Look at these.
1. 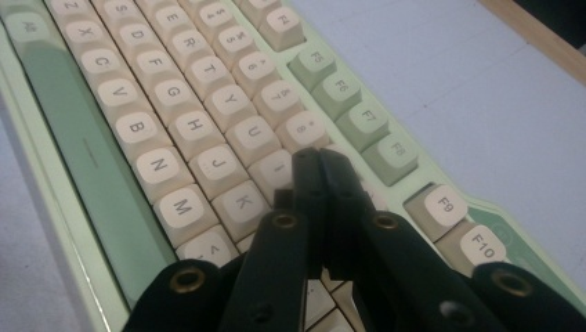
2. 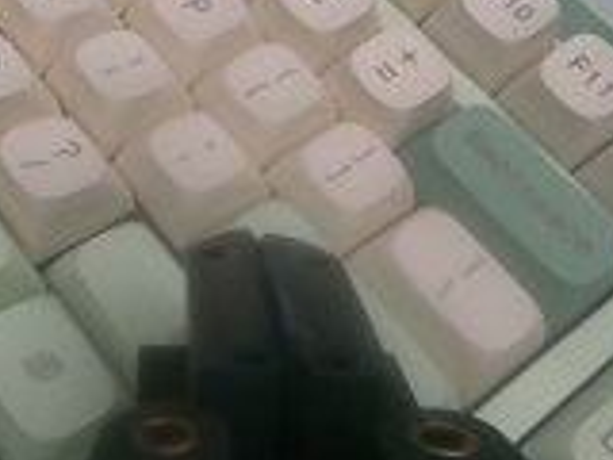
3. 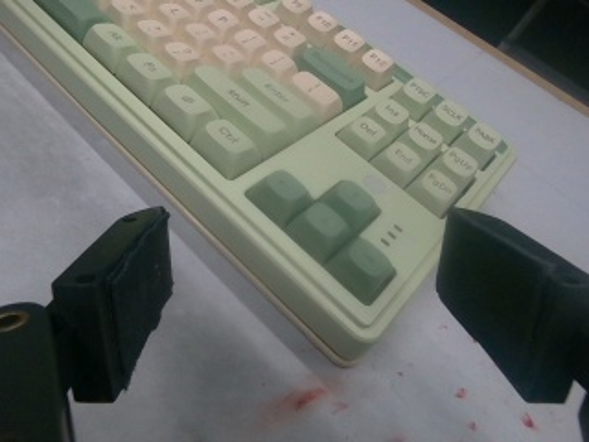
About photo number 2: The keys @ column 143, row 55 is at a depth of 0.129 m.
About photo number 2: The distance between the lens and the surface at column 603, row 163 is 0.144 m.
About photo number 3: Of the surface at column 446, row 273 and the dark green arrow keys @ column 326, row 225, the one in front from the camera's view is the surface at column 446, row 273.
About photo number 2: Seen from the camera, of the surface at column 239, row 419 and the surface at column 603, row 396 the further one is the surface at column 603, row 396.
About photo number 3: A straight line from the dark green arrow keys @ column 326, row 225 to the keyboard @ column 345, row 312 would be 0.029 m long.
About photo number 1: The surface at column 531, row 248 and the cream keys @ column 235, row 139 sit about 0.126 m from each other.
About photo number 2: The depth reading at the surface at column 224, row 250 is 0.097 m.
